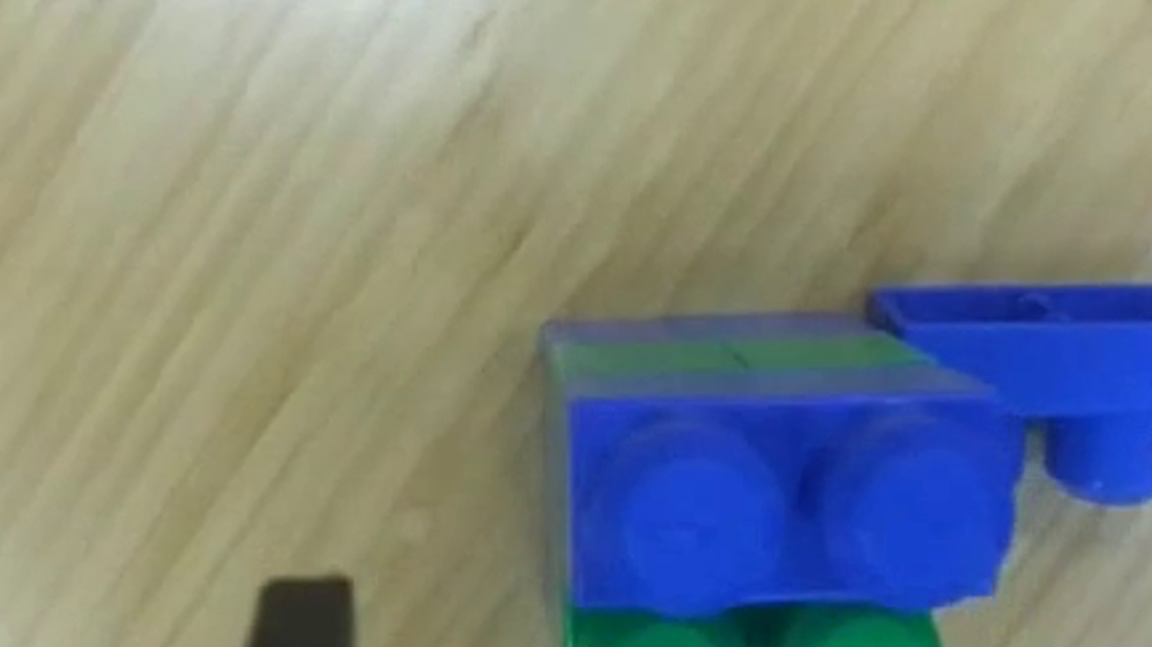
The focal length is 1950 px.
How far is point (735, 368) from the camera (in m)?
0.32
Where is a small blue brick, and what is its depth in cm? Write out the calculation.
Location: (751, 485)
Edge pixels: (551, 463), (1012, 505)
Size in pixels = sqrt((1012 - 551)^2 + (505 - 463)^2) = 463 px
Physical size ≈ 6.5 cm
Depth = focal length * physical size / size in pixels = 1950 * 6.5 / 463 = 27.4 cm
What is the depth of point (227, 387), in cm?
39.6
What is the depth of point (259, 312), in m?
0.39
